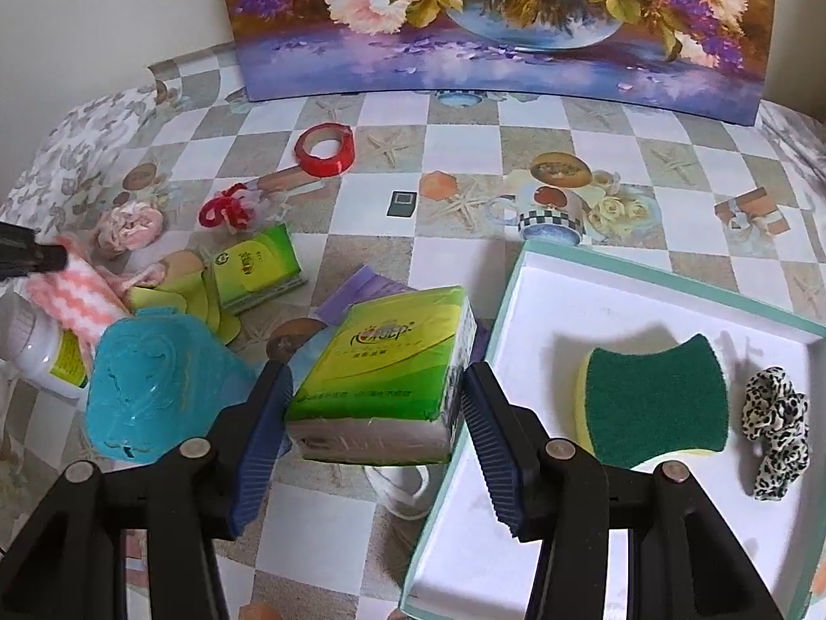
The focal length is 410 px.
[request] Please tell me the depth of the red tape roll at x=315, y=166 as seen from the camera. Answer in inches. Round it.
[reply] 13 inches.
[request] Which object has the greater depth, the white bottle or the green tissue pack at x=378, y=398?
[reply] The white bottle.
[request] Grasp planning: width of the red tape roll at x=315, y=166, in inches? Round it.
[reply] 2 inches.
